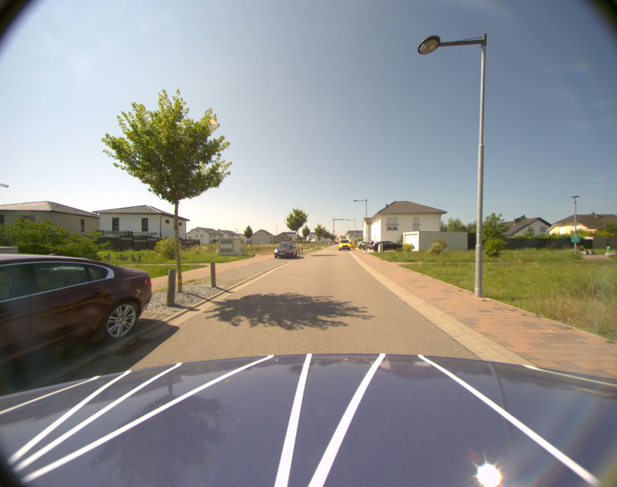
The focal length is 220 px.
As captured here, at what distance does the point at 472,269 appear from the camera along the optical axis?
10125 mm

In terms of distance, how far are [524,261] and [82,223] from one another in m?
59.6

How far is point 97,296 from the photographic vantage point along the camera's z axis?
3.15 m

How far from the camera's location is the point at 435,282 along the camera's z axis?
7965mm

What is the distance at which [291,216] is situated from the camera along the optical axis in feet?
80.5

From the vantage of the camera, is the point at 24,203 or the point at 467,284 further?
the point at 24,203

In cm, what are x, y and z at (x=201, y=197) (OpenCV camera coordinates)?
(-333, -146, 662)

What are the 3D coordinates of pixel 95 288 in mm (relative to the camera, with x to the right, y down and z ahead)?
(-3175, 638, 3215)

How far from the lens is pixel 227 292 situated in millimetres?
7350

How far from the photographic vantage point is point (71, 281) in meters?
3.39

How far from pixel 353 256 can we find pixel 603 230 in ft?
149

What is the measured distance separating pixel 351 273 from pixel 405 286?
3.65 m

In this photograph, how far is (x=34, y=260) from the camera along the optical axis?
727cm

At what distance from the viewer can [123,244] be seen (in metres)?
22.6

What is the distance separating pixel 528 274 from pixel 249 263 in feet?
48.7

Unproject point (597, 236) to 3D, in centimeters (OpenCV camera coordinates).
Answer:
(4130, -129, 3108)

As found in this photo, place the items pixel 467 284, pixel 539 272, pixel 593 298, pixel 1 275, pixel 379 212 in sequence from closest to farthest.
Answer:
pixel 1 275
pixel 593 298
pixel 467 284
pixel 539 272
pixel 379 212

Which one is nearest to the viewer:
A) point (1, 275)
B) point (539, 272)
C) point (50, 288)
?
point (1, 275)

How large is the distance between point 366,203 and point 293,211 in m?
8.76

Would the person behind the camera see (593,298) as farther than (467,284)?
No

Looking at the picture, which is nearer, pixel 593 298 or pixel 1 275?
pixel 1 275

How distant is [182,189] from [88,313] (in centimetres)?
401

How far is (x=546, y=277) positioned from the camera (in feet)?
24.0
